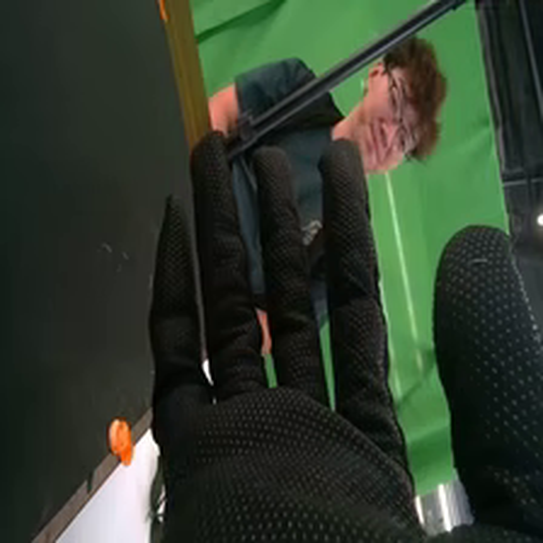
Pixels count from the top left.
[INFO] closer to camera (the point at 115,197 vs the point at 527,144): The point at 115,197
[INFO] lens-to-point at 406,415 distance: 131.6 cm
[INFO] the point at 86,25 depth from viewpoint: 22.4 cm
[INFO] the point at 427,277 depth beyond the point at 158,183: 102.9 cm
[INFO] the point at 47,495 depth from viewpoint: 13.8 cm
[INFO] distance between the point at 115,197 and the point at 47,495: 12.9 cm
